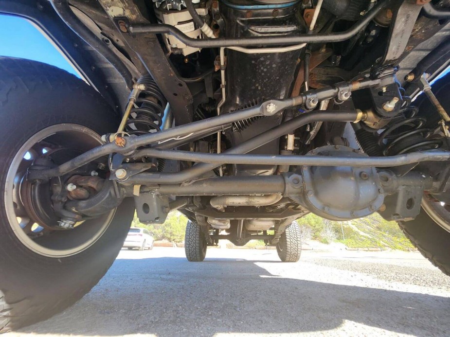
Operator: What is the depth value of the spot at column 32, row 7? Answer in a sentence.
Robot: The range from the camera to the spot at column 32, row 7 is 5.4 feet.
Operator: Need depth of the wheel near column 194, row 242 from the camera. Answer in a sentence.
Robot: The wheel near column 194, row 242 is at a depth of 14.6 feet.
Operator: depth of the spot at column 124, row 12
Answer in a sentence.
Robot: The camera depth at the spot at column 124, row 12 is 4.8 feet.
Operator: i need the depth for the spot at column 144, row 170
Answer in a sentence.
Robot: Looking through the camera, the spot at column 144, row 170 is about 5.7 feet away.
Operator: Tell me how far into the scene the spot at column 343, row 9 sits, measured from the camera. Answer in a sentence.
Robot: The camera depth at the spot at column 343, row 9 is 5.0 feet.
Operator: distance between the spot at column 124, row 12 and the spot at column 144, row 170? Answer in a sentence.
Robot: A string stretched from the spot at column 124, row 12 to the spot at column 144, row 170 would measure 2.9 feet.
